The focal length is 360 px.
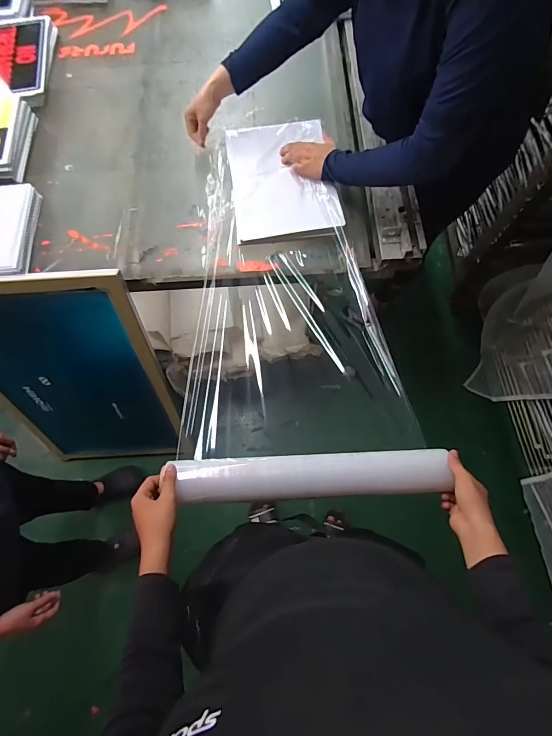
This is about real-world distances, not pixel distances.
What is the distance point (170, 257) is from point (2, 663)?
1.443m

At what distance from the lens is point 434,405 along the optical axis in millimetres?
1672

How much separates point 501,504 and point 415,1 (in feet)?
5.356

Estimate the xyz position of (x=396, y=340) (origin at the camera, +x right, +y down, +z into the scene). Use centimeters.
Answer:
(57.4, -12.9, 172.1)

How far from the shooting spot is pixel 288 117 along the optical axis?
3.489 feet

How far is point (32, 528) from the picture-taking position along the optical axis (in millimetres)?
1282

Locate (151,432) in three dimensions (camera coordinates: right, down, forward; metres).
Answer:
(-0.575, 0.300, 1.650)

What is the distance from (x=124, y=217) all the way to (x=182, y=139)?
325mm

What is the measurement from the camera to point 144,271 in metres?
0.897

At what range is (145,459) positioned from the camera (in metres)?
1.667

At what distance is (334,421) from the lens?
1.611 m

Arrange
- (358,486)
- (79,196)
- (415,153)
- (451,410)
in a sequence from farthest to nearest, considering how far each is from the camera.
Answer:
1. (451,410)
2. (79,196)
3. (415,153)
4. (358,486)

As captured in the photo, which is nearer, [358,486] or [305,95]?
[358,486]

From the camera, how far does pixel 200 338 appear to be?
1161 millimetres

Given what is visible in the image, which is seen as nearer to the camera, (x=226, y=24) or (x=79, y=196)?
(x=79, y=196)

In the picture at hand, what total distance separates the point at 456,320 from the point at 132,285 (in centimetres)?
137.0

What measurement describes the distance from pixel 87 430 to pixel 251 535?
1163mm

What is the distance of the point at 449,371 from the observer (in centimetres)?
164.2

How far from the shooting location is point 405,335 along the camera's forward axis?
5.609 feet

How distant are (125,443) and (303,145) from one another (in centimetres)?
135.8

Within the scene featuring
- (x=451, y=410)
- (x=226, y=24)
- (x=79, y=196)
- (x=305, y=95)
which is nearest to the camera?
(x=79, y=196)

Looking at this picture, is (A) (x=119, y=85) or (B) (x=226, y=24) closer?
(A) (x=119, y=85)

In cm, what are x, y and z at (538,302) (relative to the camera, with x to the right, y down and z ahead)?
(84.9, -21.0, 117.5)
